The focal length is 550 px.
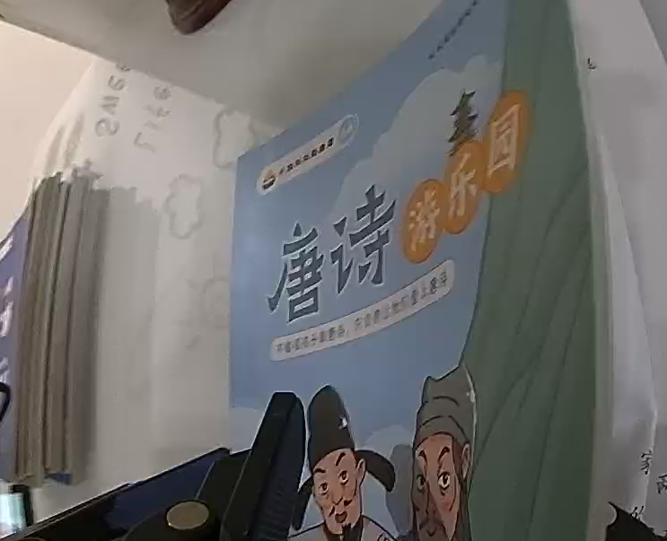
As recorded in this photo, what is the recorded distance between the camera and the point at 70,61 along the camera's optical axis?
1.692m

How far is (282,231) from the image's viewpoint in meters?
0.195

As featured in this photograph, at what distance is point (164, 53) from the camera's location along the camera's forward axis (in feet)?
1.253

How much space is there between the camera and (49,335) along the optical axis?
1.163ft

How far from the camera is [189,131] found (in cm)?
30.3

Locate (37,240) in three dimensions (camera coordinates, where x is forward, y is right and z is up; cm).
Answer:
(36.5, -21.8, 2.1)

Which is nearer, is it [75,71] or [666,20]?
[666,20]

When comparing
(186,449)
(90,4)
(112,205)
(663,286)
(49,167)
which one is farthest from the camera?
(49,167)

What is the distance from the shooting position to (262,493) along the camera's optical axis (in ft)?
0.290

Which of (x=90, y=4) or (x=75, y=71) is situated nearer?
(x=90, y=4)

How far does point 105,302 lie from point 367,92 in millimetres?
255

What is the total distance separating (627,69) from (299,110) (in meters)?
0.137

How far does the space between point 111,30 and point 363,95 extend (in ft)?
1.666

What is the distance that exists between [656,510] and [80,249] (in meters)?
0.399

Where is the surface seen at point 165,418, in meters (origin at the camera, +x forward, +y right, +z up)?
(0.259, -0.084, -0.073)

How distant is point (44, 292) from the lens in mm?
359

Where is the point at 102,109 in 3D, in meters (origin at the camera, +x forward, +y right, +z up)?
(0.488, -0.226, 0.154)

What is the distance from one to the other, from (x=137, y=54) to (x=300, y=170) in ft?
1.074

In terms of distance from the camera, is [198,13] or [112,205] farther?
[112,205]

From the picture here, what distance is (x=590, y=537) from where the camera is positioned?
67 mm

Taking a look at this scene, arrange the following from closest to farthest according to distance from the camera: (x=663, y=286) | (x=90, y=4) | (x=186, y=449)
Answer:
(x=663, y=286) < (x=186, y=449) < (x=90, y=4)

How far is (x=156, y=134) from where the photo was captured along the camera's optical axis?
347 mm

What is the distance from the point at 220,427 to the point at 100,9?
509 mm
